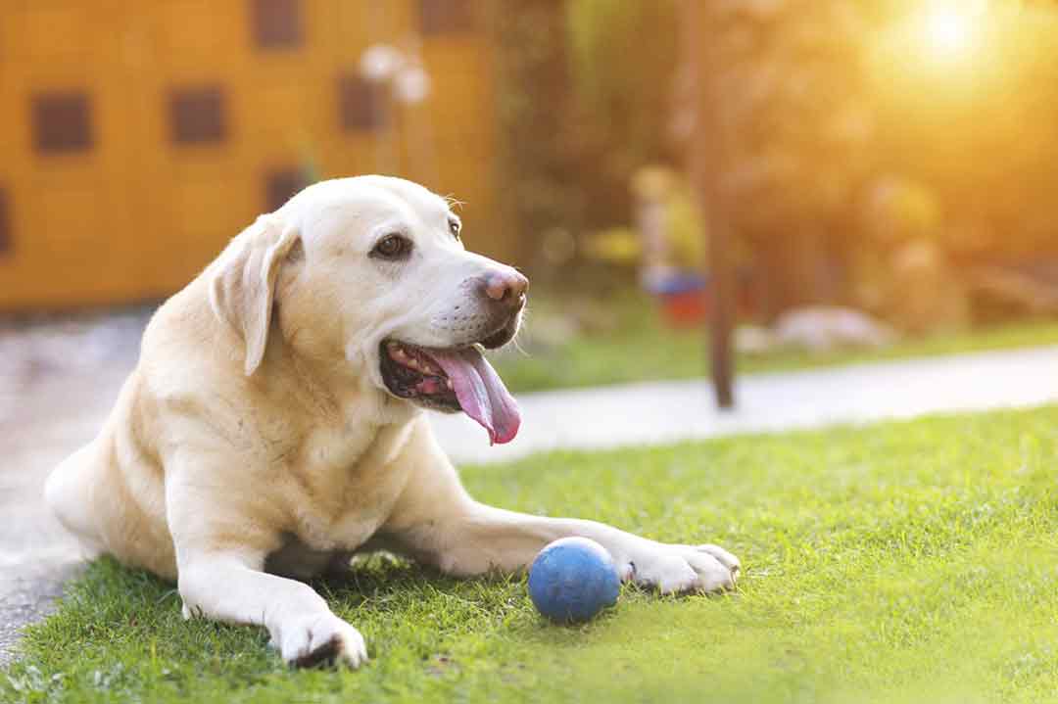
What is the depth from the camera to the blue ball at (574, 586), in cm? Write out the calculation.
Edge pixels: (527, 581), (620, 581)
Actual size parallel to the image plane ≈ 18.6 cm
Size in the image = 620 − 527 = 93 px
Focal length ≈ 1280 px
Depth = focal length × actual size ÷ size in the image = 1280 × 18.6 ÷ 93 = 256.0 cm
